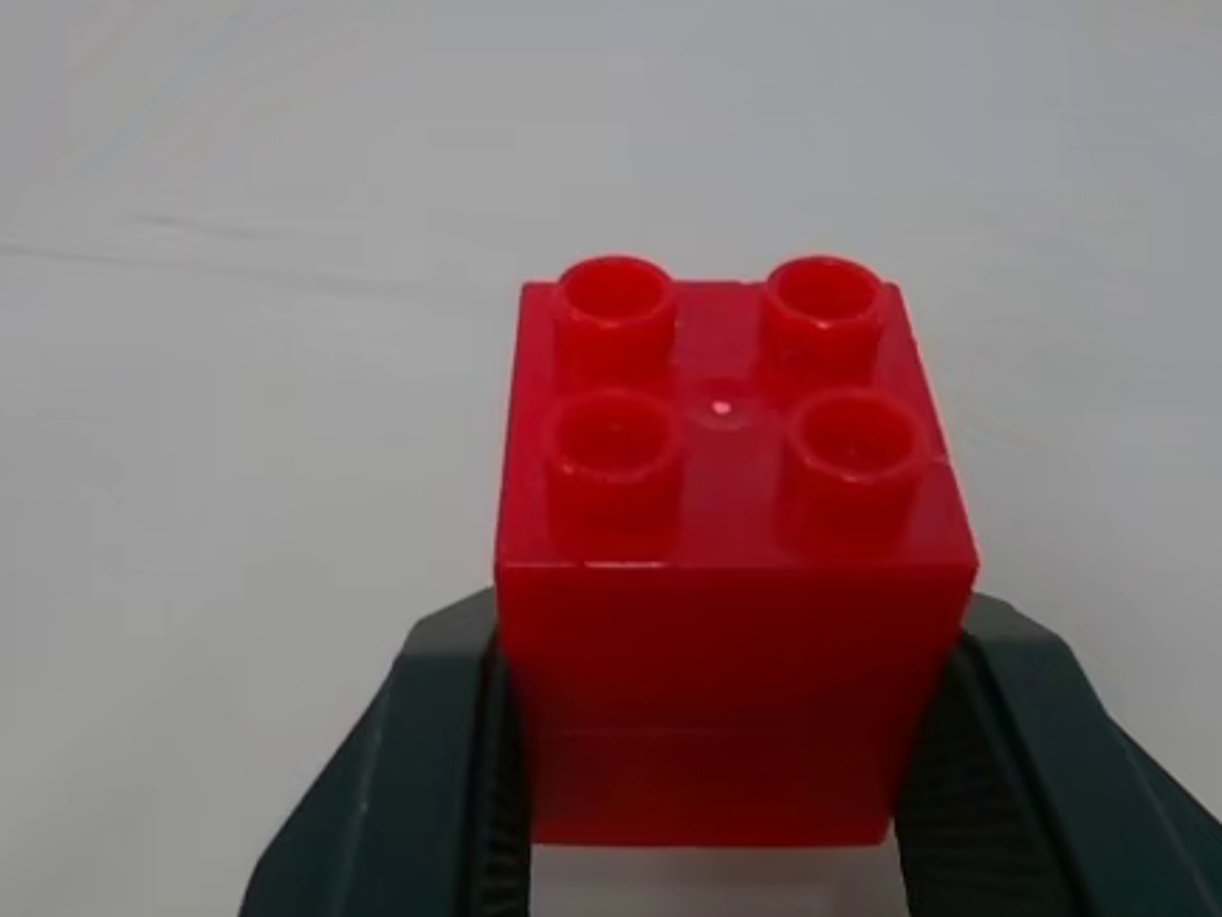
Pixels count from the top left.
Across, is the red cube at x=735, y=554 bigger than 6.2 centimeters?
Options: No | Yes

No

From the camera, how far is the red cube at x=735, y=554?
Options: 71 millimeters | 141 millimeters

71 millimeters

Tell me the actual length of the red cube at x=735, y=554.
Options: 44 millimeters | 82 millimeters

44 millimeters

